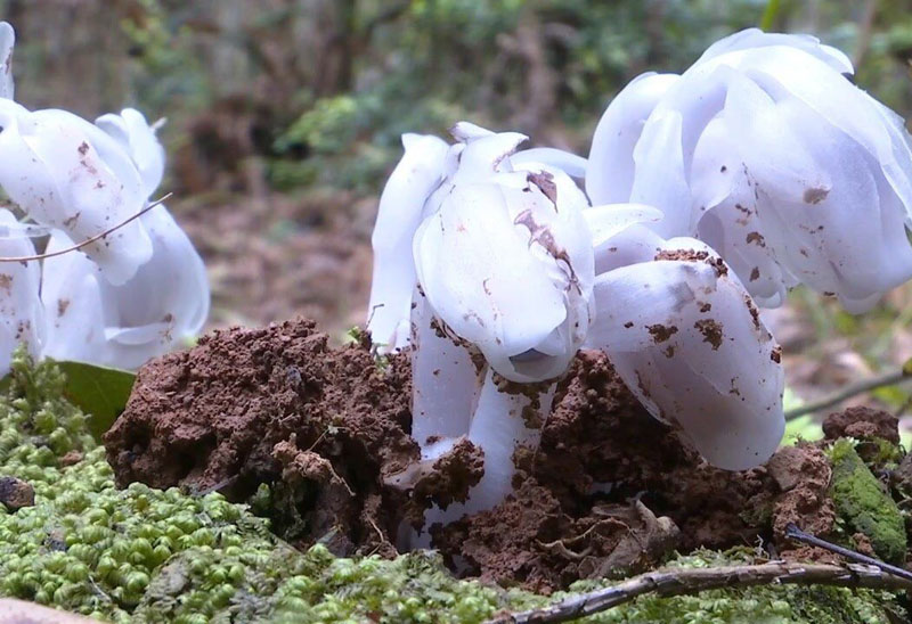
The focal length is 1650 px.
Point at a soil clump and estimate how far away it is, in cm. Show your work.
Position in the image: (384, 478)
Edges: (122, 416), (835, 518)
Apparent size = √((835 − 122)² + (518 − 416)²) = 720 px
True size ≈ 7.4 cm
Depth = focal length × true size / apparent size = 1650 × 7.4 / 720 = 17.0 cm
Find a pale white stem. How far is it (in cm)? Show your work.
Position in the image: (497, 450)
Edges: (426, 546), (552, 384)
Apparent size = √((552 − 426)² + (546 − 384)²) = 205 px
True size ≈ 2.1 cm
Depth = focal length × true size / apparent size = 1650 × 2.1 / 205 = 16.9 cm
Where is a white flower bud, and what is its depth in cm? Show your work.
Position in the image: (507, 261)
Edges: (480, 138), (537, 379)
Apparent size = √((537 − 480)² + (379 − 138)²) = 248 px
True size ≈ 2.3 cm
Depth = focal length × true size / apparent size = 1650 × 2.3 / 248 = 15.3 cm
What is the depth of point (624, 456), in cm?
17.6
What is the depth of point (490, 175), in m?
0.161
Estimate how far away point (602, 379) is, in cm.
17.9
